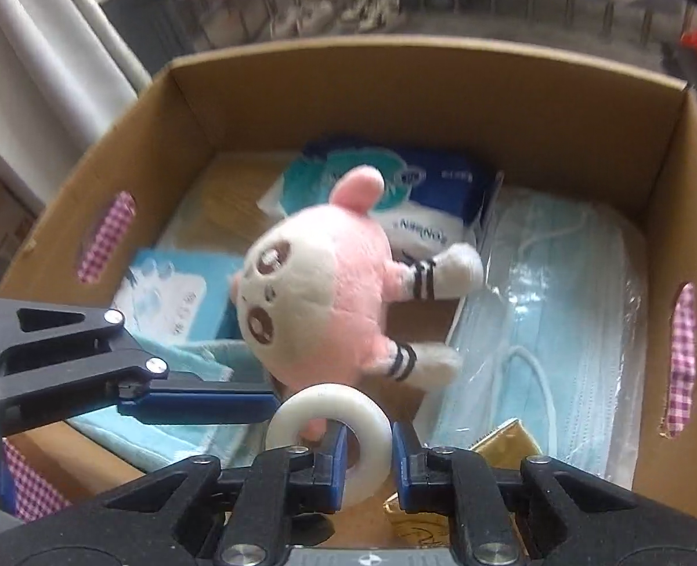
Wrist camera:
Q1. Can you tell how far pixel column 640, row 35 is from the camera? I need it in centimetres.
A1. The camera is 109 cm from pixel column 640, row 35.

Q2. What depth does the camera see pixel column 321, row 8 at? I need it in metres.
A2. Roughly 1.50 m.

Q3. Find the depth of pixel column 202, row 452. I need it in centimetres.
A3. Around 22 cm.

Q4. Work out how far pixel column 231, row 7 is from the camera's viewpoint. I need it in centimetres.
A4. Close to 166 cm.

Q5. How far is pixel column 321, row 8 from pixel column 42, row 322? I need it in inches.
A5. roughly 69 in

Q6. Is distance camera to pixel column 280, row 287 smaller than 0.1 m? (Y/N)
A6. N

